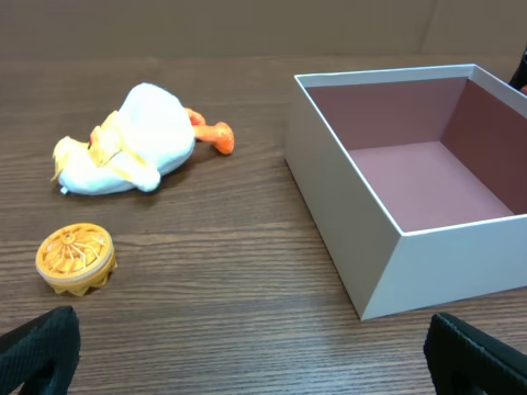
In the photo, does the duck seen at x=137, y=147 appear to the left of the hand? yes
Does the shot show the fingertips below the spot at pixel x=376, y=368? no
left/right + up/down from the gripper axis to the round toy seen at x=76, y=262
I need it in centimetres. left 12.3 cm, down 7.5 cm
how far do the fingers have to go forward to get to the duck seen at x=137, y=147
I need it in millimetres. 220 mm
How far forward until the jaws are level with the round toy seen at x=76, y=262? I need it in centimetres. 12.9 cm
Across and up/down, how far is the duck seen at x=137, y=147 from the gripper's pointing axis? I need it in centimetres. left 9.9 cm, down 2.2 cm
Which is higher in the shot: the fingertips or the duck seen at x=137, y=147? the duck seen at x=137, y=147
